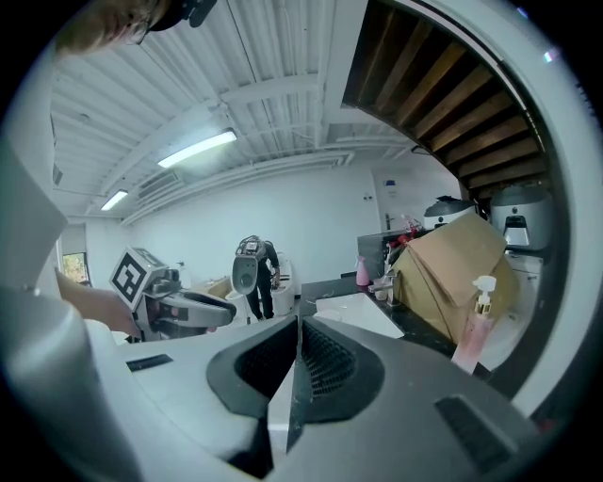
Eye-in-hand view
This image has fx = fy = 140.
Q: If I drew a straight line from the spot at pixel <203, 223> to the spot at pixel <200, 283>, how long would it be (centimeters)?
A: 123
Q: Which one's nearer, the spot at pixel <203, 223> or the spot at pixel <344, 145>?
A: spot at pixel <344, 145>
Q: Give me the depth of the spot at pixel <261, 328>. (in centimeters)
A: 9
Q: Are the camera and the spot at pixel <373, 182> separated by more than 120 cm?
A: yes
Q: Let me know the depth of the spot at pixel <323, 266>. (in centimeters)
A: 265
